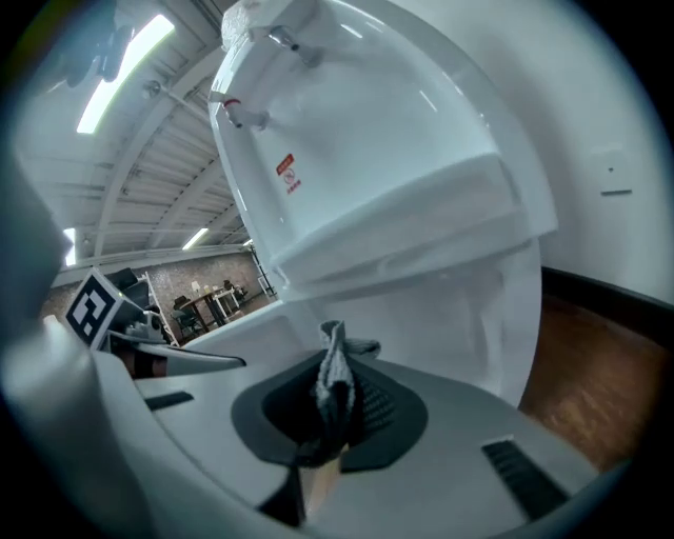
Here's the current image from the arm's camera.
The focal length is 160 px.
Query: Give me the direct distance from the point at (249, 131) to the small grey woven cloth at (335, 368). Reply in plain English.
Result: 31 centimetres
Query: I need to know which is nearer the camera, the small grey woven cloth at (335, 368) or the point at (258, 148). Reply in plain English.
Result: The closer one is the small grey woven cloth at (335, 368).
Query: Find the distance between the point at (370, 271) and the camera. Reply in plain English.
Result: Roughly 12 centimetres.
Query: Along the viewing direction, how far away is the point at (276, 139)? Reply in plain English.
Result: 16 centimetres from the camera.
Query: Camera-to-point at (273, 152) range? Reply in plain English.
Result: About 17 centimetres.
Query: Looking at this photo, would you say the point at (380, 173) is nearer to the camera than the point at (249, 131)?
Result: Yes
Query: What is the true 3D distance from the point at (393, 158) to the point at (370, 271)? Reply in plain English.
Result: approx 9 centimetres
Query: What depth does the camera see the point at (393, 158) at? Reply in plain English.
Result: Around 11 centimetres.
